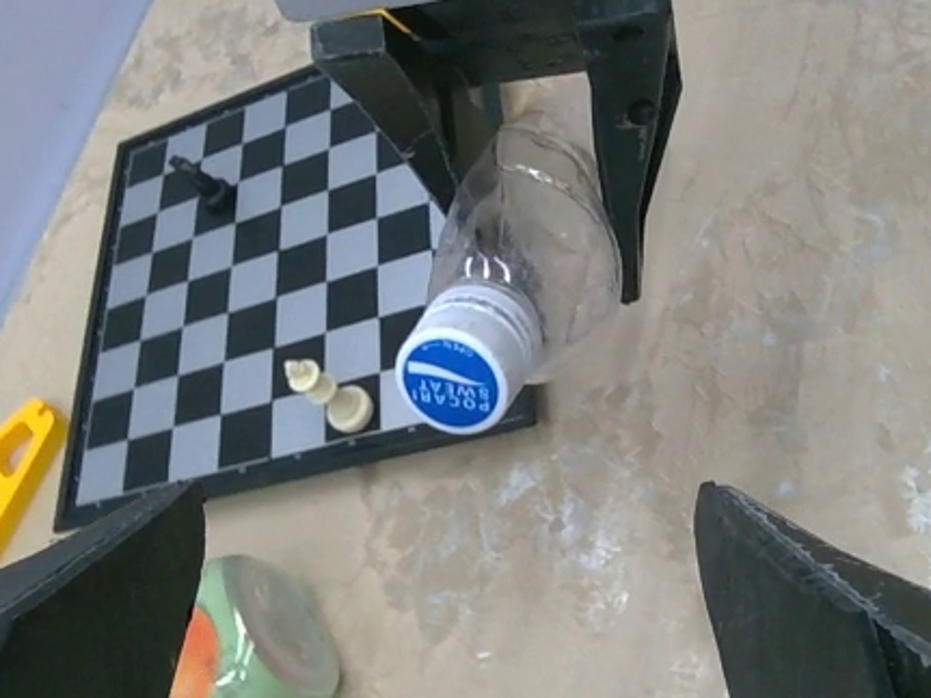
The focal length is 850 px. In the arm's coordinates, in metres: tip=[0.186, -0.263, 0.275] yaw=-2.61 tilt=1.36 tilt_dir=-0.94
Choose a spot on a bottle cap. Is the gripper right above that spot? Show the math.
Bottle cap: at (471, 351)
Going straight down, the gripper lands at: (714, 690)
Offset right in the picture ≈ -0.008 m
Offset up in the picture ≈ 0.048 m
Picture right, in the arm's axes = (cos(yaw), sin(yaw)) = (cos(-2.61), sin(-2.61)) = (-0.862, -0.507)
Picture up, in the arm's axes = (-sin(yaw), cos(yaw)) = (0.507, -0.862)
Move = offset right * picture right + offset up * picture up = -0.008 * (-0.862, -0.507) + 0.048 * (0.507, -0.862) = (0.031, -0.037) m
Target = tip + move = (0.186, -0.263) + (0.031, -0.037) = (0.217, -0.300) m
Distance to move = sqrt(0.031^2 + (-0.037)^2) = 0.048 m
Lined up (within 0.02 m)? 0.048 >= 0.02, so no
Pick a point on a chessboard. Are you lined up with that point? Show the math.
Chessboard: at (309, 264)
Going straight down, the gripper lands at: (714, 690)
Offset right in the picture ≈ -0.211 m
Offset up in the picture ≈ 0.256 m
Picture right, in the arm's axes = (cos(yaw), sin(yaw)) = (cos(-2.61), sin(-2.61)) = (-0.862, -0.507)
Picture up, in the arm's axes = (-sin(yaw), cos(yaw)) = (0.507, -0.862)
Move = offset right * picture right + offset up * picture up = -0.211 * (-0.862, -0.507) + 0.256 * (0.507, -0.862) = (0.312, -0.114) m
Target = tip + move = (0.186, -0.263) + (0.312, -0.114) = (0.498, -0.377) m
Distance to move = sqrt(0.312^2 + (-0.114)^2) = 0.332 m
Lined up (within 0.02 m)? 0.332 >= 0.02, so no
